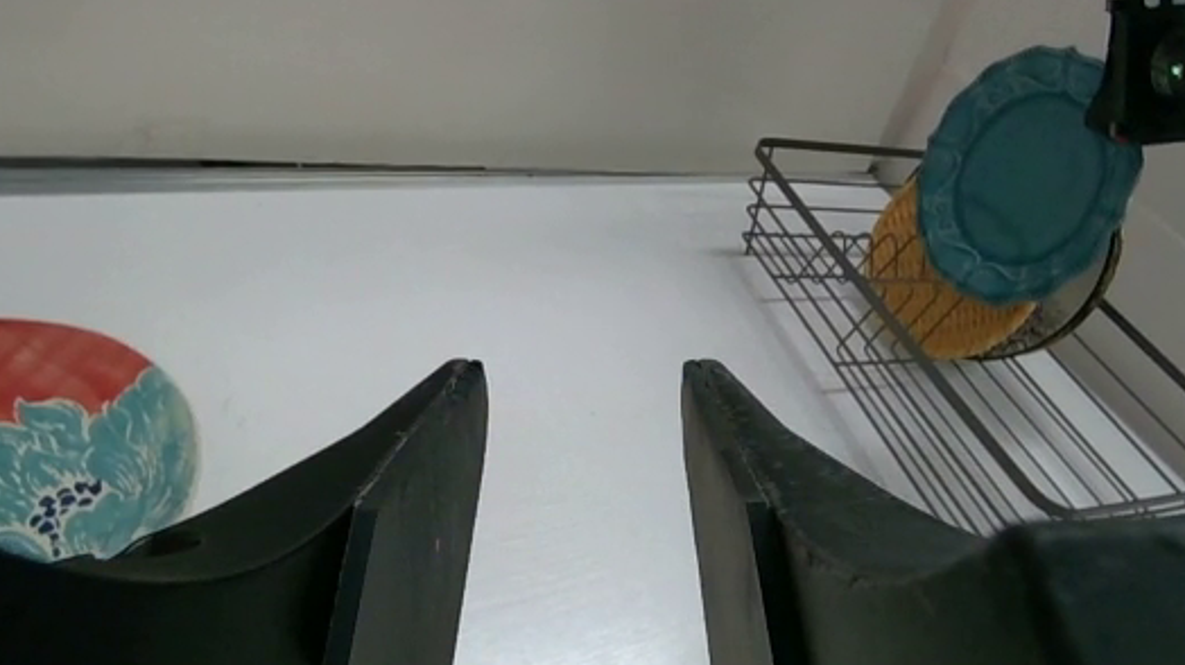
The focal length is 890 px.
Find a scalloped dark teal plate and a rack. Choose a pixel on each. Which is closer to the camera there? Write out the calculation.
Scalloped dark teal plate: pixel (1023, 186), depth ≈ 66.4 cm
Rack: pixel (1084, 428), depth ≈ 78.6 cm
Compare the depths: 66.4 < 78.6
Closer: scalloped dark teal plate
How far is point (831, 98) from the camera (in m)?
0.993
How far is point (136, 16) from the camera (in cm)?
61.6
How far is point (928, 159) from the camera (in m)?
0.719
